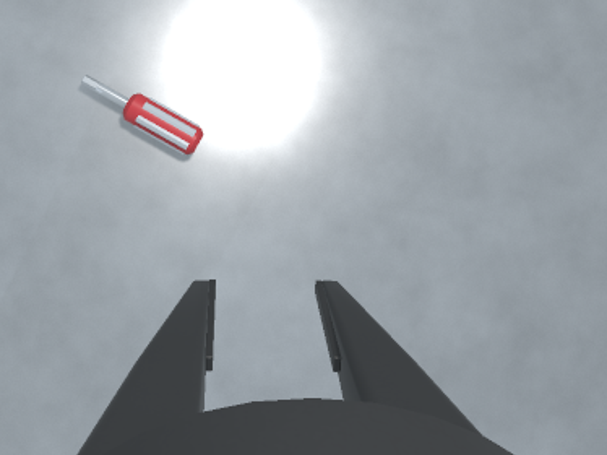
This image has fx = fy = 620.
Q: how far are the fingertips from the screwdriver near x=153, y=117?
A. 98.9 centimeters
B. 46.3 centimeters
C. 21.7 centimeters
C
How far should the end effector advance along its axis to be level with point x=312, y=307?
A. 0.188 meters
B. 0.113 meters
A
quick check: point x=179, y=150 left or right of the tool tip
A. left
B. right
A
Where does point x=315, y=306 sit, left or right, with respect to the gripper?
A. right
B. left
A
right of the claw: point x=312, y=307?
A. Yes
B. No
A
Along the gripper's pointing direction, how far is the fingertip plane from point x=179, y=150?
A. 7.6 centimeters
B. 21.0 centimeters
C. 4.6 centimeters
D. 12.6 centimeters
B
